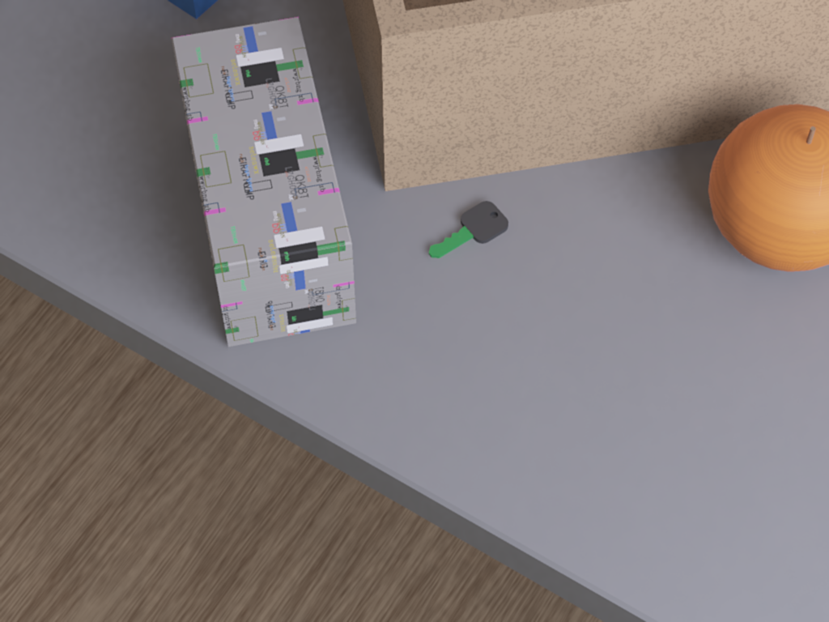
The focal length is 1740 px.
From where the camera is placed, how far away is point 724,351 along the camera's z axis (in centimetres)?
83.5

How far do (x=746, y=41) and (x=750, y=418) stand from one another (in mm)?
181

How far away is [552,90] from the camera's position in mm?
838

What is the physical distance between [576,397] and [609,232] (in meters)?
0.096

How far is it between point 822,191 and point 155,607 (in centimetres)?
82.5

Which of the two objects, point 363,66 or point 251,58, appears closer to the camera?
point 251,58

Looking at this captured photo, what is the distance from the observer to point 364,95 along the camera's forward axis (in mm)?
910

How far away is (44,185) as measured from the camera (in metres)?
0.885

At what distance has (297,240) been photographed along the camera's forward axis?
782 mm

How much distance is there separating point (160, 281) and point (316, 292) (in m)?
0.091

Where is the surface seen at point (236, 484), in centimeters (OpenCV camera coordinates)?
(-15.5, 15.1, 151.0)

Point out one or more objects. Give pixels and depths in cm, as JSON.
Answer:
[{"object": "key", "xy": [474, 228], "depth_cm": 86.8}]

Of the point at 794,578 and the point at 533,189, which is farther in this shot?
the point at 533,189

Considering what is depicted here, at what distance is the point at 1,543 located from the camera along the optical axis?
1481 mm

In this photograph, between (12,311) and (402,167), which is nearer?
(402,167)

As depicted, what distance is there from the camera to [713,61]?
84.2cm

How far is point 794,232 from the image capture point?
0.806 m

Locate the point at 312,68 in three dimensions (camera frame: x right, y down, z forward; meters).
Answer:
(-0.054, -0.129, 0.924)
